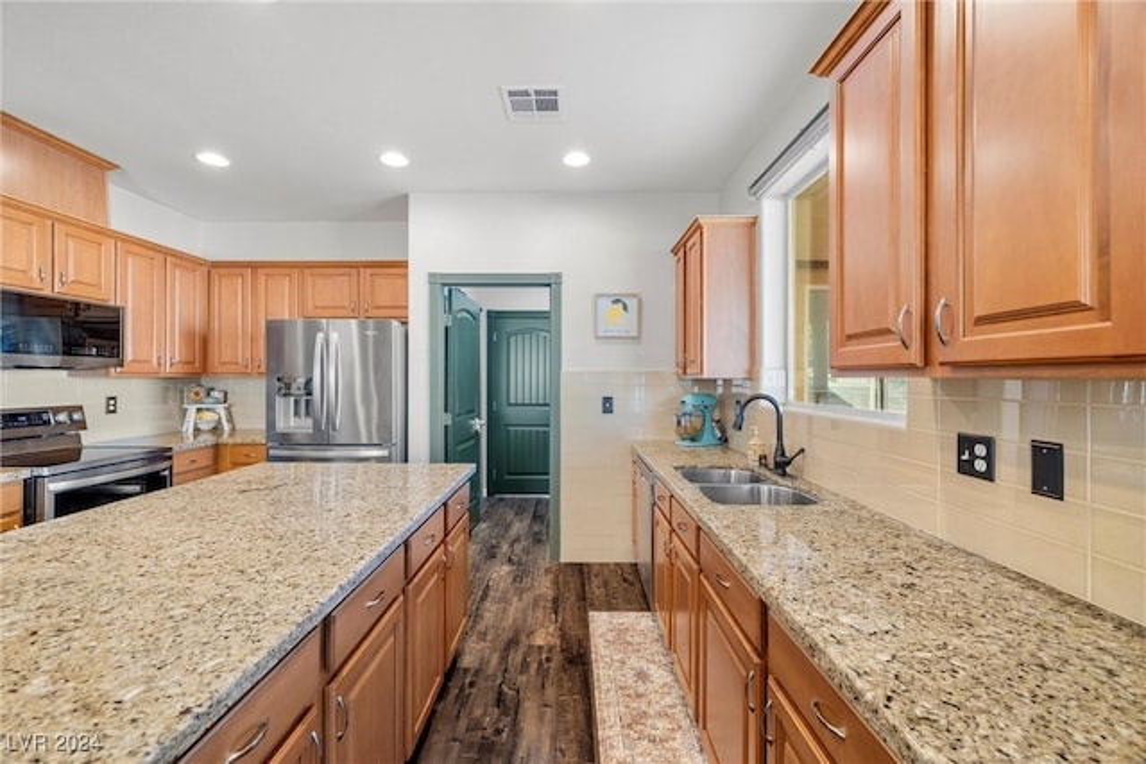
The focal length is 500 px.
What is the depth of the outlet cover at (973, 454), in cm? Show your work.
Edge pixels: (975, 434), (975, 478)
True size ~ 10.8 cm
Apparent size = 478 - 434 = 44 px
Distance from the camera = focal length * true size / apparent size = 500 * 10.8 / 44 = 122.7 cm
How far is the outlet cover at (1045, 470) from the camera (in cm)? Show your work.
Edge pixels: (1047, 440), (1047, 497)
True size ~ 11.9 cm
Apparent size = 497 - 440 = 57 px
Distance from the camera = focal length * true size / apparent size = 500 * 11.9 / 57 = 104.4 cm
